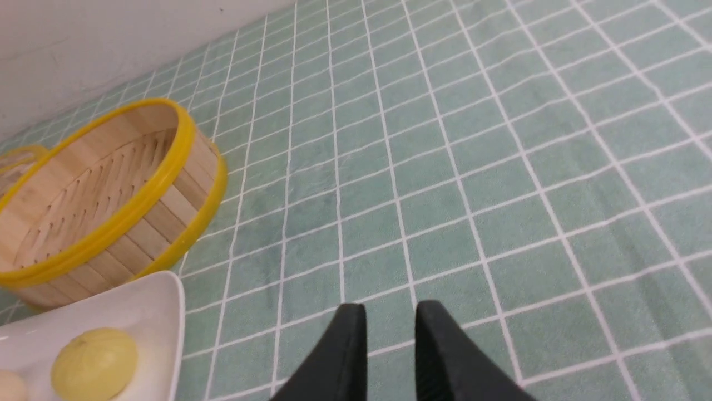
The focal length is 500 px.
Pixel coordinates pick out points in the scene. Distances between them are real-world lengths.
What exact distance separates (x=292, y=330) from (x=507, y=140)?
208 mm

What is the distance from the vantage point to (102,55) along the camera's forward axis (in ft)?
2.58

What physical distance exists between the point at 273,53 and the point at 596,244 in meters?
0.50

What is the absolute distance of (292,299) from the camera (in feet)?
1.17

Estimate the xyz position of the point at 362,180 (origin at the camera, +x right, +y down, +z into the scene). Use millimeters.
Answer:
(-3, -24, 415)

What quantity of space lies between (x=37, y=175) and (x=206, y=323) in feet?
1.01

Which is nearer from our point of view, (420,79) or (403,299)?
(403,299)

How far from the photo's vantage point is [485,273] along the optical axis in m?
0.31

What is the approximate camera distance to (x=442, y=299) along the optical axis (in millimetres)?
309

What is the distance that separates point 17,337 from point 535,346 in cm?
41.5

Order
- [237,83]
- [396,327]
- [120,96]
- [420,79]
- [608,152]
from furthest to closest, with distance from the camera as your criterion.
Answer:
[120,96] > [237,83] > [420,79] > [608,152] > [396,327]

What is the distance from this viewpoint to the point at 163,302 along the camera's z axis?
0.39m

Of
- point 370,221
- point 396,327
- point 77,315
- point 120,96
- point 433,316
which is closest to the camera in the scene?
point 433,316

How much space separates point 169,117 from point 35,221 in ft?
0.58

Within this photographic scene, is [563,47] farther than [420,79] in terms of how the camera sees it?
No

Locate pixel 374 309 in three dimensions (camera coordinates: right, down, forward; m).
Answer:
(0.005, 0.064, 0.324)

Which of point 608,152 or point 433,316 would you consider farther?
point 608,152

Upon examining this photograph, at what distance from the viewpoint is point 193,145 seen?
1.501 feet

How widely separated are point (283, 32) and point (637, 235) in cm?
54.8

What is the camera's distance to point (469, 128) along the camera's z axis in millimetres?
404

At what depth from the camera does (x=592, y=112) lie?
1.187ft

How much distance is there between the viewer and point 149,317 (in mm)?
390

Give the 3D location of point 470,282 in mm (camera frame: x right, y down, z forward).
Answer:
(64, 44, 309)
